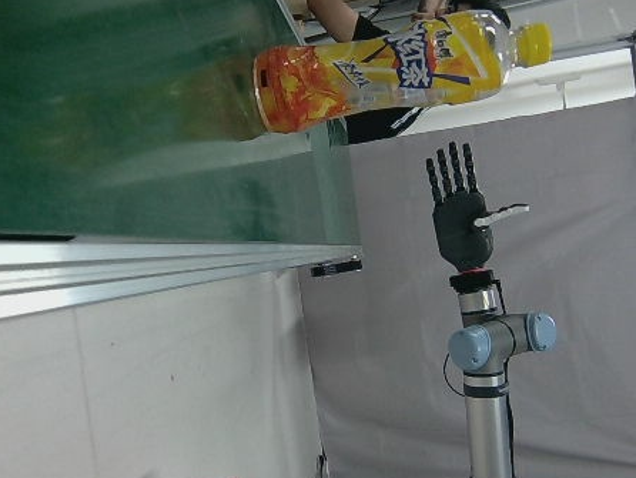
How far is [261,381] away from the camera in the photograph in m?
1.198

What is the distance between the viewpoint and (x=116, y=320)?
2.150 feet

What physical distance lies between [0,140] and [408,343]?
5.261 ft

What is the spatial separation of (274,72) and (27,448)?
0.337 metres

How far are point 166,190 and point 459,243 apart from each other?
107.6cm

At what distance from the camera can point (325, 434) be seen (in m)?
1.743

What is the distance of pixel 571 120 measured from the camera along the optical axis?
164.4 centimetres

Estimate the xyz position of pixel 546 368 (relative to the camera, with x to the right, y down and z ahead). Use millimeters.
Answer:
(575, 326, 1653)

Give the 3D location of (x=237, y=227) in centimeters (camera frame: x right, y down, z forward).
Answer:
(-4.8, -0.7, 39.0)

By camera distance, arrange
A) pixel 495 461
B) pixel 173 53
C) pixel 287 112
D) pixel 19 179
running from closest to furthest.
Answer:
pixel 19 179
pixel 173 53
pixel 287 112
pixel 495 461

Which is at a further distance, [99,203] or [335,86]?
[335,86]

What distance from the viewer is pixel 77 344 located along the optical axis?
0.576 m

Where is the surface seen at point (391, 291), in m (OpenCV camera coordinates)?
(0.190, 0.137, 1.706)

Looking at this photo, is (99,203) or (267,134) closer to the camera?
(99,203)

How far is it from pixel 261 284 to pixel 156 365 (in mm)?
576

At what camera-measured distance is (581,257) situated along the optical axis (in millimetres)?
1641

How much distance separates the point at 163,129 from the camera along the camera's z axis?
0.924ft

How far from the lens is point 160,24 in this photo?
11.62 inches

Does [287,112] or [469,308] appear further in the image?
[469,308]

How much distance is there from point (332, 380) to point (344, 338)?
0.116m

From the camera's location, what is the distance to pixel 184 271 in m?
0.285

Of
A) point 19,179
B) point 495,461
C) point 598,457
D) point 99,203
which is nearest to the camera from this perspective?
point 19,179

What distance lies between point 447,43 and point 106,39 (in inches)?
13.50
